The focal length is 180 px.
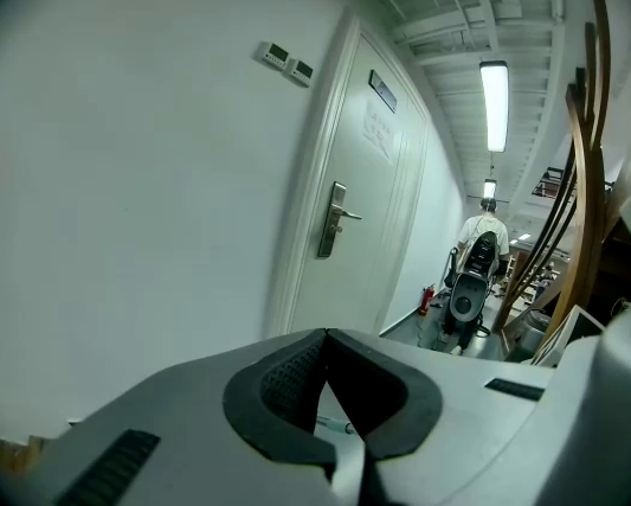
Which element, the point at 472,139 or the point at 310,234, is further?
the point at 472,139

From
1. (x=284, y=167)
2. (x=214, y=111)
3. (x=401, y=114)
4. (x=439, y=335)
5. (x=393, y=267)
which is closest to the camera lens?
(x=214, y=111)

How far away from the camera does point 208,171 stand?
48.0 centimetres

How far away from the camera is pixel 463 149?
2.296 metres

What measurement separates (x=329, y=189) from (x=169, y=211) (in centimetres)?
64.5

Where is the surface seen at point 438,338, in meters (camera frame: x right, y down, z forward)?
(1.619, 1.157, 1.967)

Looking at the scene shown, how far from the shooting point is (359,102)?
76.0cm

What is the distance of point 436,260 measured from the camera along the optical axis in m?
2.707

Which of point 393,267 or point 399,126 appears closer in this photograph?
point 399,126

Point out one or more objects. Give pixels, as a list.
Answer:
- person (497, 228)

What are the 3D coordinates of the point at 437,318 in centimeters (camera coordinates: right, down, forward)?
(204.0, 112.5, 256.9)

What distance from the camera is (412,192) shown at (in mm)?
1427

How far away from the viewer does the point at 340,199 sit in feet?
2.791

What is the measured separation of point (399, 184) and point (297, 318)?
1183 millimetres

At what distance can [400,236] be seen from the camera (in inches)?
57.92

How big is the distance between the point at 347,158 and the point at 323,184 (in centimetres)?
21.1

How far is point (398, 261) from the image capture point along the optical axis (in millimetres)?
1559

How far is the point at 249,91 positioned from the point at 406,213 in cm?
144.2
